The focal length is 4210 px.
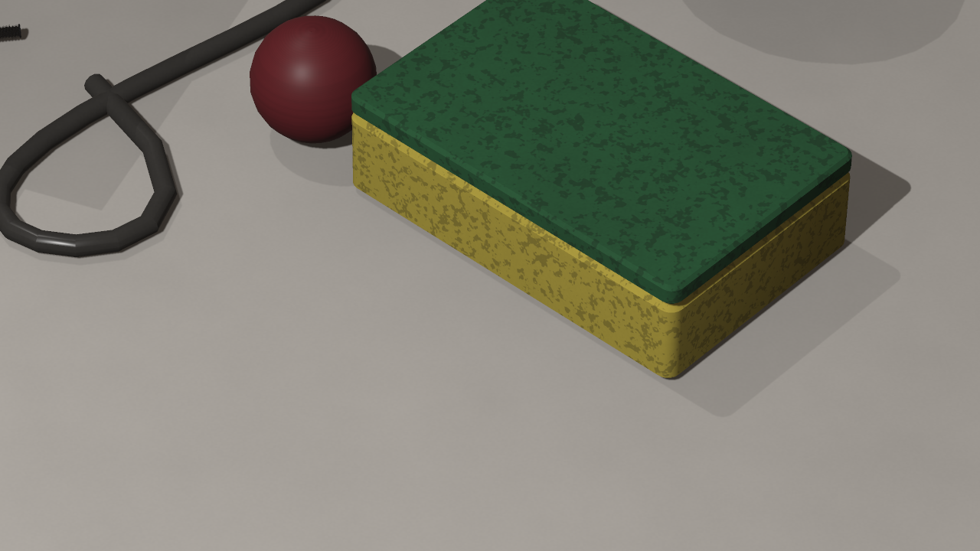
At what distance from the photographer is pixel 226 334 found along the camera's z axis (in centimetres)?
104.0

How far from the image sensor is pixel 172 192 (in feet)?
3.515

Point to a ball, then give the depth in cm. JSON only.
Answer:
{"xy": [309, 77], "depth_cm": 107.0}

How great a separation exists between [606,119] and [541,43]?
34mm

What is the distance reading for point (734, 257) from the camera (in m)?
1.021

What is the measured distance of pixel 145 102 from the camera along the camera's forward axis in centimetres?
110.4

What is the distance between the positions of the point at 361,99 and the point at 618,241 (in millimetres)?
82

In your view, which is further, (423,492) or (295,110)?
(295,110)

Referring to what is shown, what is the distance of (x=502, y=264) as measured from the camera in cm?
104.9

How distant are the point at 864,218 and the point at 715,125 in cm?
5.1

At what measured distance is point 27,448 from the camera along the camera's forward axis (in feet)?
3.312

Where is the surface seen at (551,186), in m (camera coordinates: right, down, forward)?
(0.015, -0.022, 1.033)

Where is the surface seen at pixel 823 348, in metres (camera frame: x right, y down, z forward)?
(0.082, 0.018, 1.038)

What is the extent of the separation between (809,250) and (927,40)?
4.02 inches

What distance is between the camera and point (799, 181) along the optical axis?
1.035 meters

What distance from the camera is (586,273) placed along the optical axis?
1026 mm

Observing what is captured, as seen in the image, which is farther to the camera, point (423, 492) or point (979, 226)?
point (979, 226)
